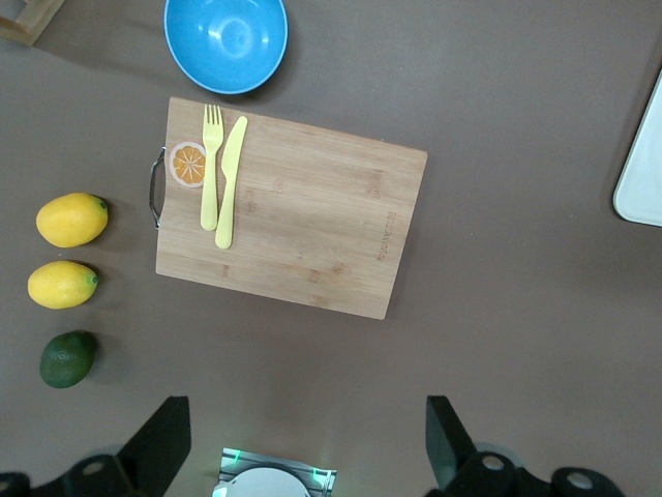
Prompt: Can you tell how far the orange at pixel (187, 154) is from the camera? Tell me briefly.
Response: Approximately 509 millimetres.

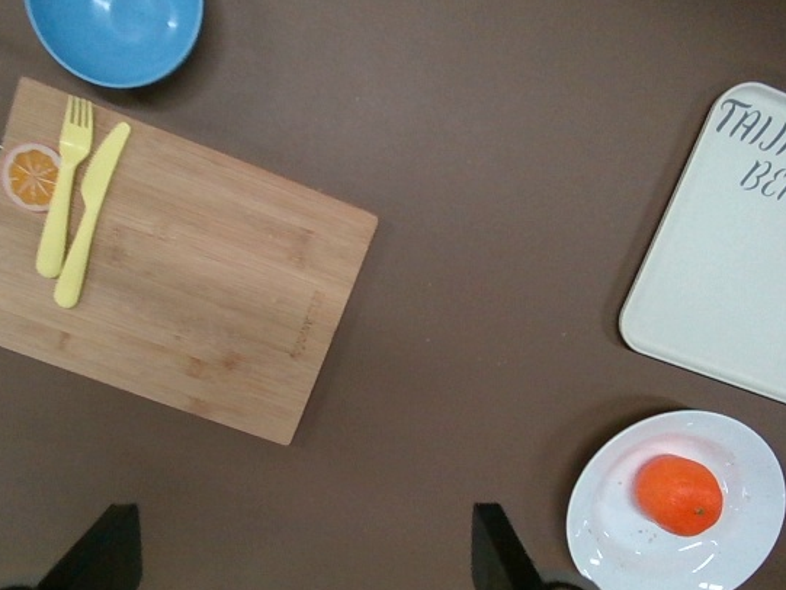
Prompt: Can you tell how far the orange at pixel (679, 496) is from the camera? Tell me briefly.
Response: Approximately 528 millimetres.

